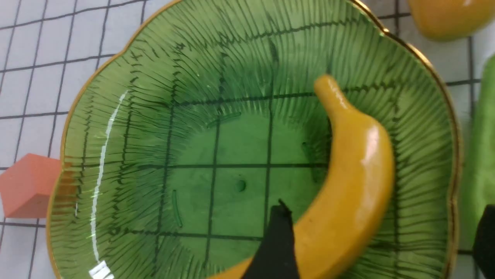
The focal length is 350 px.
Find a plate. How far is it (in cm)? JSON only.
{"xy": [196, 138], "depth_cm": 25.4}
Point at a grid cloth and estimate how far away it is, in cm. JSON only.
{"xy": [62, 35], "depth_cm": 32.7}
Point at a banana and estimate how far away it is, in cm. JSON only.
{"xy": [337, 225], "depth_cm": 16.6}
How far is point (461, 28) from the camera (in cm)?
17.1
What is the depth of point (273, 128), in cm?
23.6
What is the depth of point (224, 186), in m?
0.24
